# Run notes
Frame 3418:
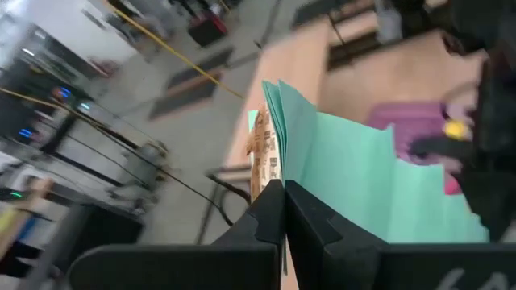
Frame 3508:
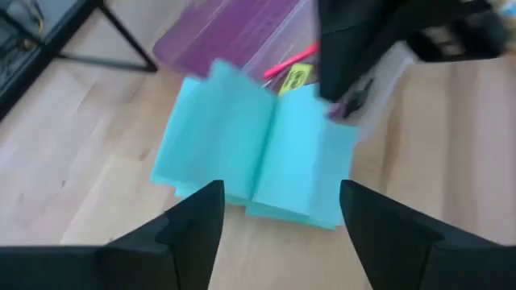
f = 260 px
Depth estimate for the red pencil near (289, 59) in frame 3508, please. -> 11.4 inches.
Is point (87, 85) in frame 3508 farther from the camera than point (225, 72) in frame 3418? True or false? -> False.
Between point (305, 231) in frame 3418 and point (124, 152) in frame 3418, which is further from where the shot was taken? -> Point (124, 152) in frame 3418.
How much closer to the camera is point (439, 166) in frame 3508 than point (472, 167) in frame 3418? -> 2.1 inches.
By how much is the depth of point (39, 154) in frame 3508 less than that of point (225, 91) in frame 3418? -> 120.3 inches.
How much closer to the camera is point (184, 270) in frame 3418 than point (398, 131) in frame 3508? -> 7.9 inches.
